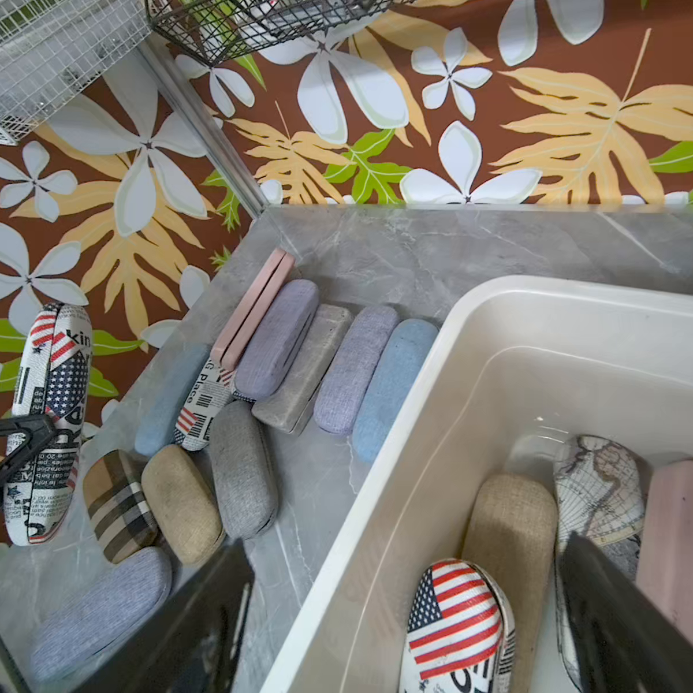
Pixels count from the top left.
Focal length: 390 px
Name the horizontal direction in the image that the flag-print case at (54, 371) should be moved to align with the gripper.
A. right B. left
A
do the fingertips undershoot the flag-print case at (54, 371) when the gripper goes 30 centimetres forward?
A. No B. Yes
A
